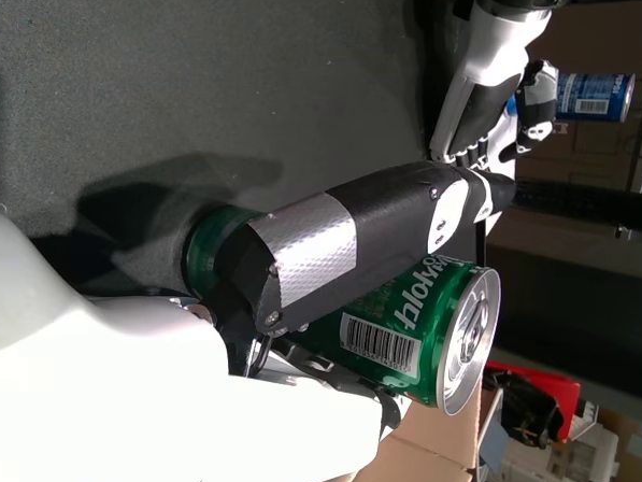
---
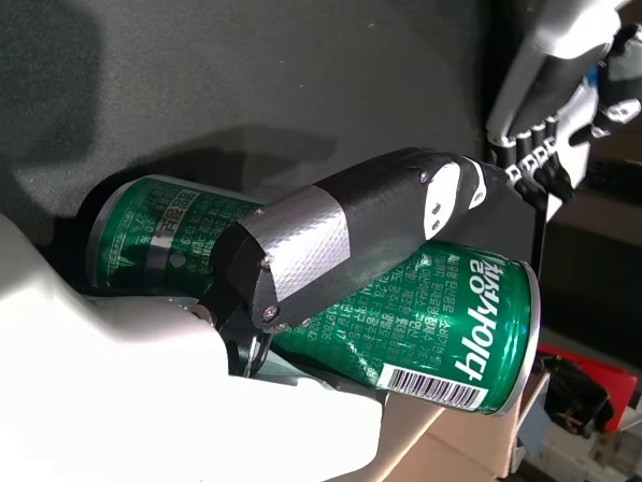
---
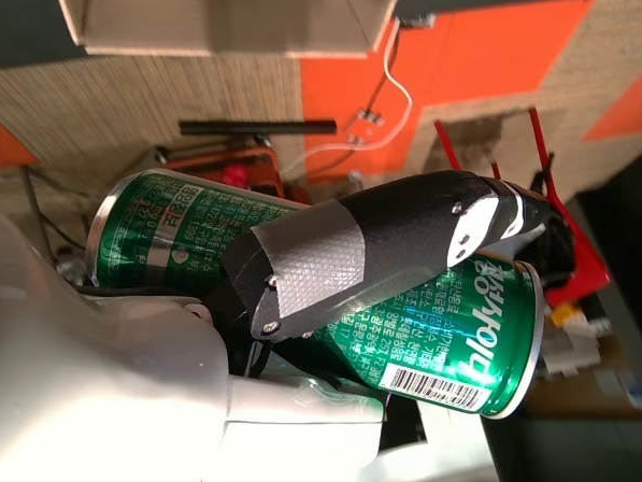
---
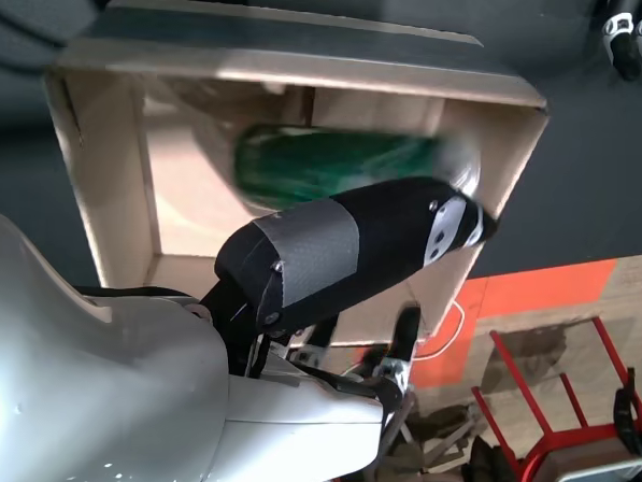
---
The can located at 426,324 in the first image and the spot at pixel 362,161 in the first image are 0.193 m apart.
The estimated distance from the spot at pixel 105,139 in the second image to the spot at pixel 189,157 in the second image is 0.032 m.
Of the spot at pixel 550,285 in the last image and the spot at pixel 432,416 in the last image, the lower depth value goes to the spot at pixel 550,285 in the last image.
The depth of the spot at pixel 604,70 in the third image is 1.616 m.
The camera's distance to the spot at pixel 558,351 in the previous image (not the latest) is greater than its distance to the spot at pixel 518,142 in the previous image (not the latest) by 1.727 m.
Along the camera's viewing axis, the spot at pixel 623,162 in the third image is 2.462 m out.
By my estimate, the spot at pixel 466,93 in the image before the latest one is 1.585 m from the camera.
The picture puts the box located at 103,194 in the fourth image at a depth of 0.223 m.
